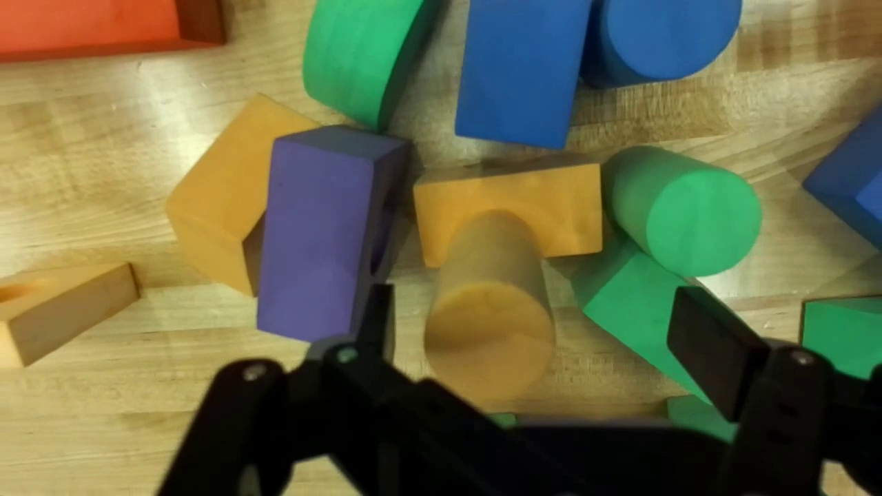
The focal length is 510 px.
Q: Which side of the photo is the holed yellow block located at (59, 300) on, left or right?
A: left
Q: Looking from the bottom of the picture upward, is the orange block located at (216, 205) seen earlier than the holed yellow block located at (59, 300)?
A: no
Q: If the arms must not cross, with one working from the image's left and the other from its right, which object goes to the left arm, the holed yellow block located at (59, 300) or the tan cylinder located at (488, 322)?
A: the holed yellow block
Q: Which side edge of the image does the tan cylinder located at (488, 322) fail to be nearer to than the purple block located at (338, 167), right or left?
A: left
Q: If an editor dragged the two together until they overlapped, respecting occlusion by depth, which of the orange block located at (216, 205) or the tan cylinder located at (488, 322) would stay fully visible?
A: the tan cylinder
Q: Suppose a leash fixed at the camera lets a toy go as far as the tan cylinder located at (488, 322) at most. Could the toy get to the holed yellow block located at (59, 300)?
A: no
